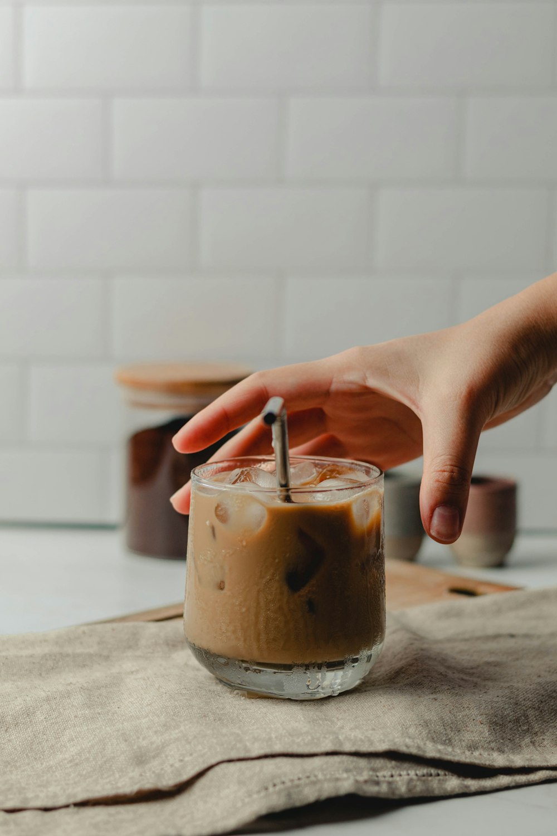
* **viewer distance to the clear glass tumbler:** 56.8 cm
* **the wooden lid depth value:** 85.9 cm
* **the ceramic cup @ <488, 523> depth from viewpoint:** 84.4 cm
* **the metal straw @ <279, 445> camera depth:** 56.6 cm
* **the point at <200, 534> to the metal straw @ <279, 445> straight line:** 5.7 cm
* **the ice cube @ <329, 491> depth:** 57.0 cm
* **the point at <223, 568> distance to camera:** 57.8 cm
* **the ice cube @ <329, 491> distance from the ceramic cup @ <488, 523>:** 29.7 cm
